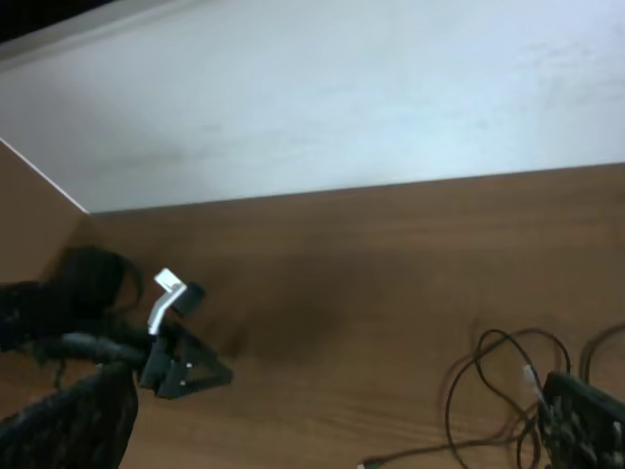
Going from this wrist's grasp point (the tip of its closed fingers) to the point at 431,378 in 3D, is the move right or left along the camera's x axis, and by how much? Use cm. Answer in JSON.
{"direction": "right", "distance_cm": 13.7}

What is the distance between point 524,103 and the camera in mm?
564

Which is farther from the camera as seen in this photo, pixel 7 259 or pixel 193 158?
pixel 7 259

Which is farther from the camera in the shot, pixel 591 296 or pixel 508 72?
pixel 508 72

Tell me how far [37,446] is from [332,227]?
2.192ft

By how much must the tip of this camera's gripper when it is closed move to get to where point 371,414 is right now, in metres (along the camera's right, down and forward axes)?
(0.065, 0.180, 0.404)

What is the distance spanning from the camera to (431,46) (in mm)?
540

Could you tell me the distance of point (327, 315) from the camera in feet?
2.02

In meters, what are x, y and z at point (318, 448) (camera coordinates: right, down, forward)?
(0.008, 0.253, 0.498)

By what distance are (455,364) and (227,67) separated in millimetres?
534

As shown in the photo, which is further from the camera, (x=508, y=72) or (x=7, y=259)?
(x=7, y=259)

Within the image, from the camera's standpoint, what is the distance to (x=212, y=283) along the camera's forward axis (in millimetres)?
754

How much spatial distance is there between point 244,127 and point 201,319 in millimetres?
334

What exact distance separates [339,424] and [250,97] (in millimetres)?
501

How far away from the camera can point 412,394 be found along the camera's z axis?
496 millimetres

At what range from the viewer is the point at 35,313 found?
1.411 feet

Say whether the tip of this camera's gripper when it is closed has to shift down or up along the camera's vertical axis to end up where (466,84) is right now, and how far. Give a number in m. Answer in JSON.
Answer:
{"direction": "up", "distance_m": 0.242}

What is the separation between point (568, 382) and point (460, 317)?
480mm

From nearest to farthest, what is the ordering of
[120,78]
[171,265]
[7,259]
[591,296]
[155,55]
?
[591,296] → [155,55] → [120,78] → [171,265] → [7,259]

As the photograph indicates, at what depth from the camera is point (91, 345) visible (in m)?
0.48

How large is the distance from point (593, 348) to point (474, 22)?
0.41 meters

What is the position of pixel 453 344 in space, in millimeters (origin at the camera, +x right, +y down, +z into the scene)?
(176, 137, 514)

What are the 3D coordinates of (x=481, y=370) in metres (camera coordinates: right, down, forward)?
(0.197, 0.159, 0.480)

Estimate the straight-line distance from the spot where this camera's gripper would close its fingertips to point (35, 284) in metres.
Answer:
0.44

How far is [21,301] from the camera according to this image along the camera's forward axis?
42.1 centimetres

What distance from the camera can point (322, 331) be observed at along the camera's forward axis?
603mm

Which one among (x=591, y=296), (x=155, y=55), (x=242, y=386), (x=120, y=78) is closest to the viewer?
(x=591, y=296)
